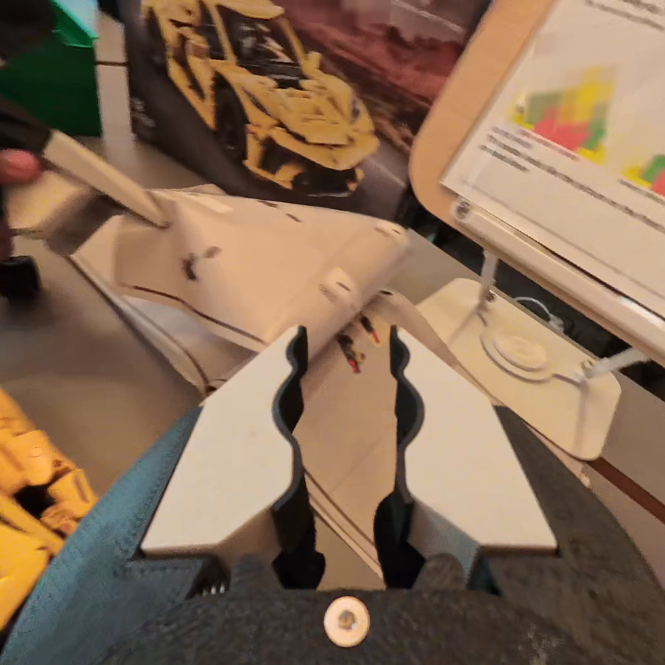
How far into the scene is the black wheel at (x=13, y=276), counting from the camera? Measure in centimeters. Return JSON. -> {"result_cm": 28.7}
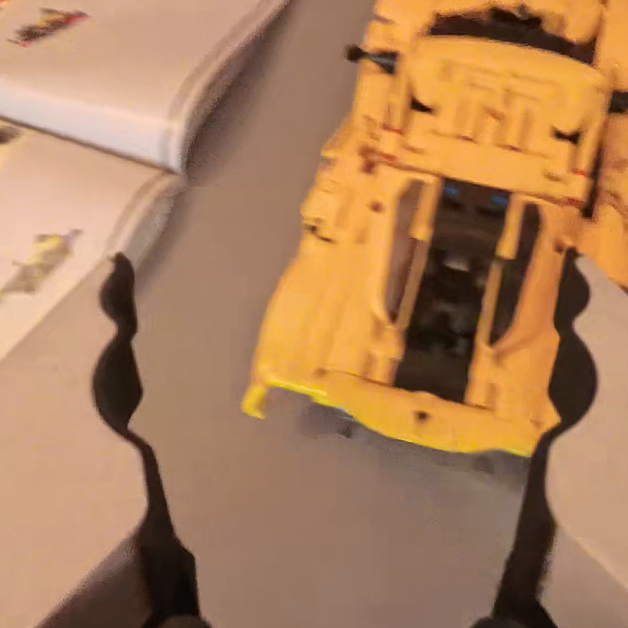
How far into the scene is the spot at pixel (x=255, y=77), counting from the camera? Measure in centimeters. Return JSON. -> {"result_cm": 31.1}
